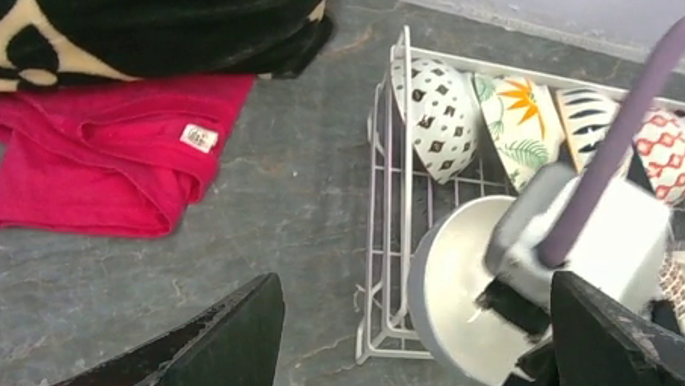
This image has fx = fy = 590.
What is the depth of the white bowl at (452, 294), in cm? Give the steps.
Actual size ≈ 10.1 cm
Edge pixels: (456, 209), (477, 382)
Apparent size = √((477 − 456)² + (382 − 209)²) = 174 px
Distance = focal length × actual size / apparent size = 590 × 10.1 / 174 = 34.2 cm
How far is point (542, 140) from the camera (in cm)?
49.6
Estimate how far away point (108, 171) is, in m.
0.48
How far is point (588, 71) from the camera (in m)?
0.75
